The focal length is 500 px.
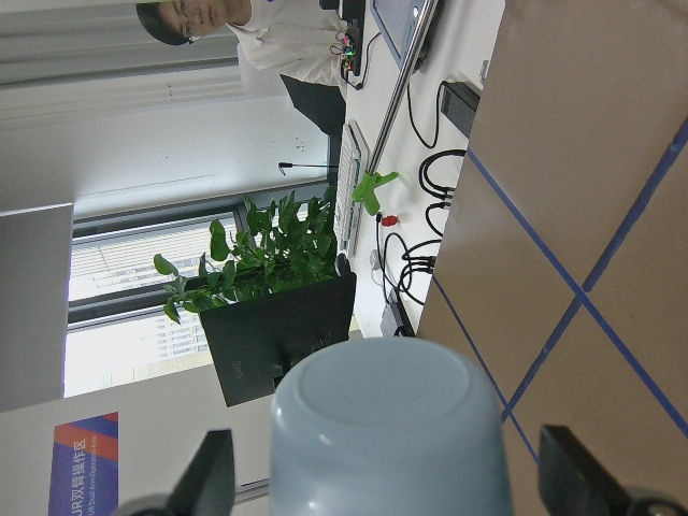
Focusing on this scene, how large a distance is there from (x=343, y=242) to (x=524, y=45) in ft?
3.531

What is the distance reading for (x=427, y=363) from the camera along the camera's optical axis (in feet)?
0.461

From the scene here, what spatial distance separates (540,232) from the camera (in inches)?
20.22

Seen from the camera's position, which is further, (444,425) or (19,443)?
(19,443)

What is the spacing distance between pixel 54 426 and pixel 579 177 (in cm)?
268.6

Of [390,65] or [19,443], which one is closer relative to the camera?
[390,65]

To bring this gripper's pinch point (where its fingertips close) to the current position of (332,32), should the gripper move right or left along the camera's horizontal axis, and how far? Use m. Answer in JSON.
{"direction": "left", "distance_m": 0.052}

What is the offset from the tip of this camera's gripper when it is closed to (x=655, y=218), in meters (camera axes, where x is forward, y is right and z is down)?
(0.217, 0.222, -0.087)

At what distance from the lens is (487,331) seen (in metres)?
0.664

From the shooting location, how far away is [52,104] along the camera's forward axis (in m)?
3.218

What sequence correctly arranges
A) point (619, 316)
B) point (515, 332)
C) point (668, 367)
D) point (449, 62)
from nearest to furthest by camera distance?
point (668, 367), point (619, 316), point (515, 332), point (449, 62)

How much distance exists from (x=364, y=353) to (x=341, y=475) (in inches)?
1.72

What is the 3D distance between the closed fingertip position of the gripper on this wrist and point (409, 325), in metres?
1.001

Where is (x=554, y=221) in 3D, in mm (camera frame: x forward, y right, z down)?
(490, 203, -35)

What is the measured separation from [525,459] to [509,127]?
412 mm

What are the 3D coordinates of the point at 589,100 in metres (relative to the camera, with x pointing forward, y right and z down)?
(0.415, 0.202, -0.131)

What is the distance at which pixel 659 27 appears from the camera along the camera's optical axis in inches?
13.46

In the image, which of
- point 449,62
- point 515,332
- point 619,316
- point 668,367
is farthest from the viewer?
point 449,62

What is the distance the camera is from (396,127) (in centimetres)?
102.0

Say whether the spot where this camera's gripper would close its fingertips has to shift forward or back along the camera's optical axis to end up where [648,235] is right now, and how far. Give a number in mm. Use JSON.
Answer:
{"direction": "forward", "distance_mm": 226}

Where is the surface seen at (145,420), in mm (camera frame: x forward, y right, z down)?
(2454, -985, 800)

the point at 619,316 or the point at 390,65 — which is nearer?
the point at 619,316

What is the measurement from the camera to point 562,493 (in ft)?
0.421

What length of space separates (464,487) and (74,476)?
264.5cm

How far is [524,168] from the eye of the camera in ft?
1.697

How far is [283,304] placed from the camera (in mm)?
1002

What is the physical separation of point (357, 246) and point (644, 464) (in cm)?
108.3
